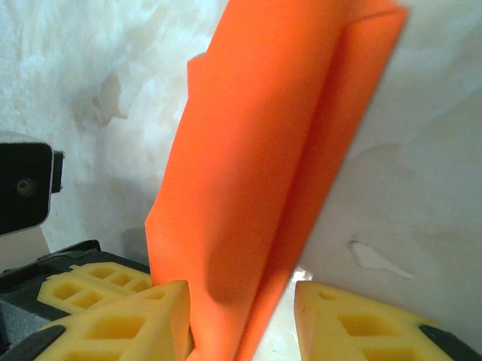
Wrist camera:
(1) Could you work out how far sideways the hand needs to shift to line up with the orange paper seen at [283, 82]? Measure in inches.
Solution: right 0.4 in
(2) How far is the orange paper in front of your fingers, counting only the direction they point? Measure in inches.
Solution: 0.7 in
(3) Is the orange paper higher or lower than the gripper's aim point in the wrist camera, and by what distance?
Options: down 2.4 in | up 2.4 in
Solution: up 2.4 in
